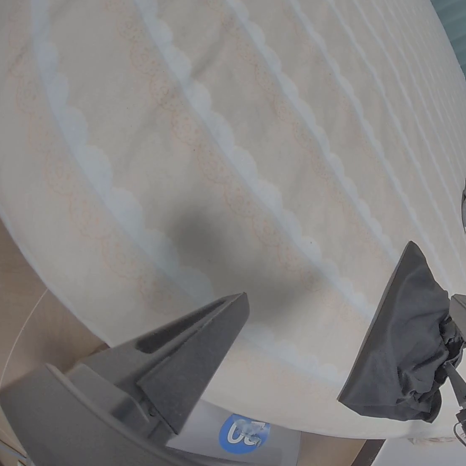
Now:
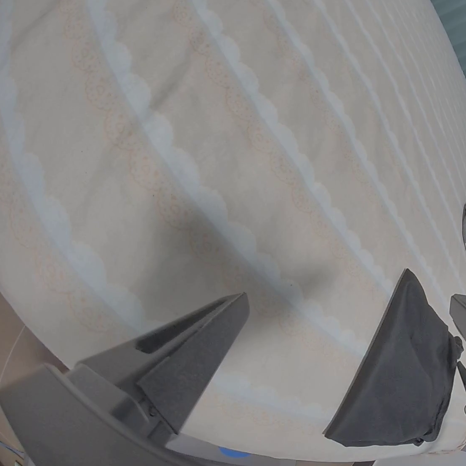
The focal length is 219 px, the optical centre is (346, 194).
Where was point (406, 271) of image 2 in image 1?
[411, 243]
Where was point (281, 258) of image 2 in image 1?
[303, 216]
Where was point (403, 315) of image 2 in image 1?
[409, 283]
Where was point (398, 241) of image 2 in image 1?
[403, 215]
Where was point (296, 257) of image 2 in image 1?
[315, 217]
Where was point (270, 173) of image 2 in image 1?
[293, 140]
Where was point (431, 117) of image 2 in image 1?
[430, 106]
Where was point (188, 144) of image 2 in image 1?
[224, 110]
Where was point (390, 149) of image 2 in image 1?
[393, 131]
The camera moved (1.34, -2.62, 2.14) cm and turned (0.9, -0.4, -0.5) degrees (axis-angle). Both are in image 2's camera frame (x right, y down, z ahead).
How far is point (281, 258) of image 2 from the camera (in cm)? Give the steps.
Match in image 1: (303, 216)
Lens distortion: small
Corrected for the turn = (303, 216) rotated by (-0.9, 0.4, 0.5) degrees = (304, 219)
Disparity in y = 219 - 258 = -39 px
Pixels from centre = 219 - 194 = 25 px
Depth = (focal length * move down - pixels from centre * move ahead) / disparity = (219 * (-2.62) - 25 * 2.14) / (-39) = (-573.78 - 53.5) / (-39) = -627.28 / (-39) = 16.1 cm
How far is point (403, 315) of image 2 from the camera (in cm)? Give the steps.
Match in image 1: (409, 283)
Lens distortion: too large to triangulate
Depth ~ 23.7 cm
